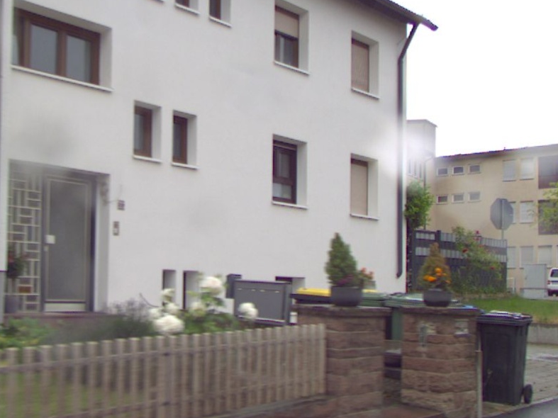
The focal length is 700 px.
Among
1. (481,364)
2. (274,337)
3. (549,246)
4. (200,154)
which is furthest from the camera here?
(549,246)

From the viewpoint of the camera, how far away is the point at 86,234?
35.6 ft

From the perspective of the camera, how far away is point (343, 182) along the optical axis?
15.8 metres

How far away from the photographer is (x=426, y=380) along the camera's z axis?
6.66 metres

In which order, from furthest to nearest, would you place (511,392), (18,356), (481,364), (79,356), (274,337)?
(511,392), (481,364), (18,356), (79,356), (274,337)

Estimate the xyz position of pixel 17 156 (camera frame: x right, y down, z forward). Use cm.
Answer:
(-373, -75, 971)

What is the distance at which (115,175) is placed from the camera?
11.0 m

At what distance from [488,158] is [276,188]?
163ft

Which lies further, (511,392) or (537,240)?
(537,240)

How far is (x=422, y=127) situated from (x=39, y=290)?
54319 millimetres

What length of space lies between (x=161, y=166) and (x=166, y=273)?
177 centimetres

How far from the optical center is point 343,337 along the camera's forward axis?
535 cm

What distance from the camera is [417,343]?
6746 millimetres

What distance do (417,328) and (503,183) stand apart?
56.6 metres

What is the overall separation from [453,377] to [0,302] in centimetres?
605

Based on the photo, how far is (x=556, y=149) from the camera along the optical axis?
195 feet

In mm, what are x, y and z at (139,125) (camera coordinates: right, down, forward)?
(-2454, -1425, 12315)

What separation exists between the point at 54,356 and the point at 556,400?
17.6 feet

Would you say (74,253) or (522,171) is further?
(522,171)

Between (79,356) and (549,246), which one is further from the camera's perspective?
(549,246)

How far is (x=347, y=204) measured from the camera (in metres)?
15.9

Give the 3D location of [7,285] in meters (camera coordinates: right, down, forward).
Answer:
(-3.88, 1.04, 9.59)

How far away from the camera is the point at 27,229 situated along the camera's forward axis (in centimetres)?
999
